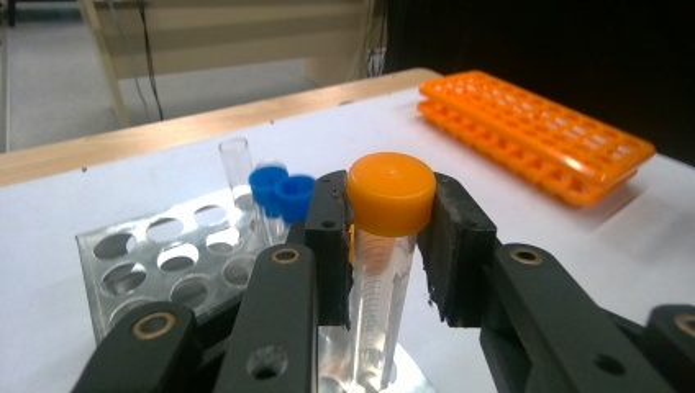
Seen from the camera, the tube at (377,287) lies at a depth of 10.1 cm.
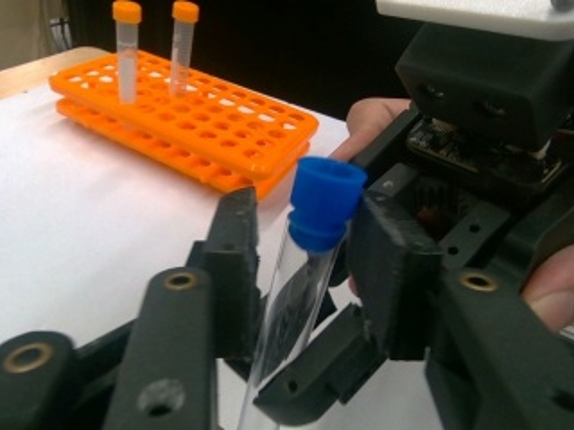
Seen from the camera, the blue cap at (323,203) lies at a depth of 8.8 cm.
